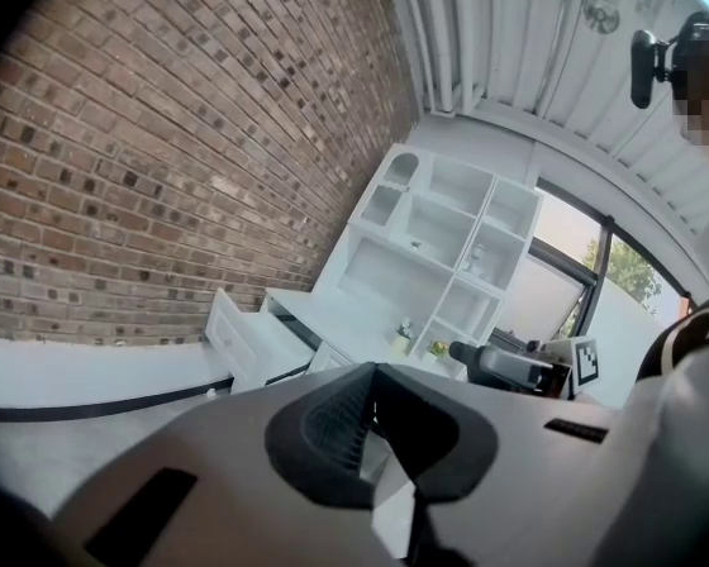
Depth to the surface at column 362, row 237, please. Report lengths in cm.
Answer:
About 140.3 cm.
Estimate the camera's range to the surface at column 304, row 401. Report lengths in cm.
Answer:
It's roughly 6.8 cm from the lens.
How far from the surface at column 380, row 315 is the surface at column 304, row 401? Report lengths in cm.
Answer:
About 126.5 cm, straight-line.
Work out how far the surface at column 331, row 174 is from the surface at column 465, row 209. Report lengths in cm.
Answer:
Estimated: 90.0 cm.
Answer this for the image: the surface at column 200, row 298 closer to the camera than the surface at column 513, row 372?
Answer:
No
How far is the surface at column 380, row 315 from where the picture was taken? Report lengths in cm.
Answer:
Looks like 130.5 cm.
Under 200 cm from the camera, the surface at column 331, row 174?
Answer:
Yes
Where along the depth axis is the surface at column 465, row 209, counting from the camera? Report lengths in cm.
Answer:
The camera is 110.5 cm from the surface at column 465, row 209.
